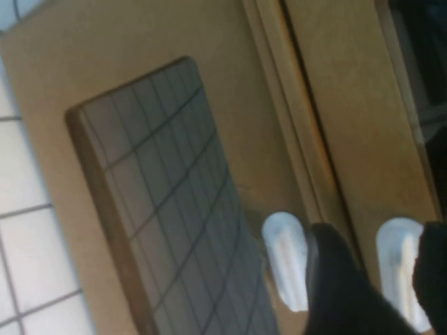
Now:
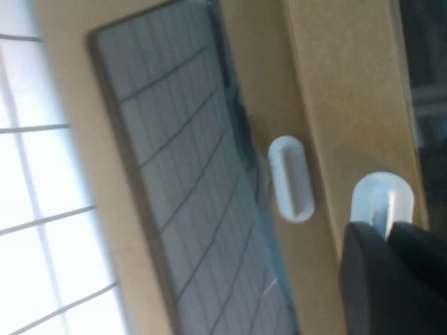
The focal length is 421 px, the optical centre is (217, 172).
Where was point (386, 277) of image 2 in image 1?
on the gripper
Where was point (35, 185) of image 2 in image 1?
[15, 274]
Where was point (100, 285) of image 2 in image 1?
out of view
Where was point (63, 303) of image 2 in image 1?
out of view
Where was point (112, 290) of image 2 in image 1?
out of view
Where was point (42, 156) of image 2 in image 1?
[23, 241]
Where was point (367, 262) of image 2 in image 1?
on the gripper
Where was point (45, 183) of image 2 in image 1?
[26, 270]
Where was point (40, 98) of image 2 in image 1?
[20, 178]
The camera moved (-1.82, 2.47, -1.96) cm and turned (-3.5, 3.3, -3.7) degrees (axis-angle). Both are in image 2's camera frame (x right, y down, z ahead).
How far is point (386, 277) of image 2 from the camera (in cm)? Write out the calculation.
Match in image 1: it moves with the camera, so can't triangulate
Estimated depth ≈ 8.3 cm
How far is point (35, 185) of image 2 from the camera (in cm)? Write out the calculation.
Match in image 1: (15, 274)
Lens distortion: small
With the camera's turn undone = (15, 274) rotated by (3.5, -3.3, 3.7) degrees = (-19, 236)
Parallax in x = -19 - 35 = -54 px
Pixels from centre = -19 - 217 = -236 px
Depth = (focal length * move right - pixels from centre * move ahead) / parallax = (421 * (-1.82) - (-236) * (-1.96)) / (-54) = (-766.22 - 462.56) / (-54) = -1228.78 / (-54) = 22.8 cm
